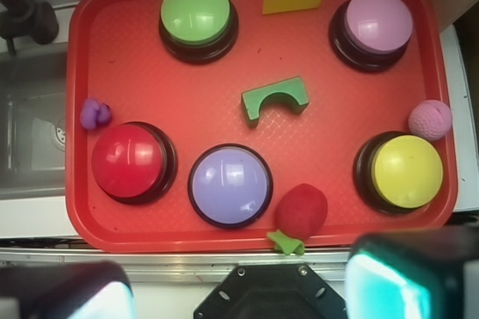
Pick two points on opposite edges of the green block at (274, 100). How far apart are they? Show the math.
Physical span: about 6.3 cm
Edges: (244, 109), (306, 92)
Span in pixels = sqrt((306 - 244)^2 + (109 - 92)^2) = 64 px
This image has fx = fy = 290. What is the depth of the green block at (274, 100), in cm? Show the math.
Depth = focal length * physical span / span in pixels = 290 * 6.3 / 64 = 28.5 cm
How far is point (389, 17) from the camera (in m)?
0.281
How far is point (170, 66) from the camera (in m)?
0.312
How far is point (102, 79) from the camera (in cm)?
31.1
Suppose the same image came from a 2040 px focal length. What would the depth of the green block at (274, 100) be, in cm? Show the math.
Depth = focal length * physical span / span in pixels = 2040 * 6.3 / 64 = 200.8 cm
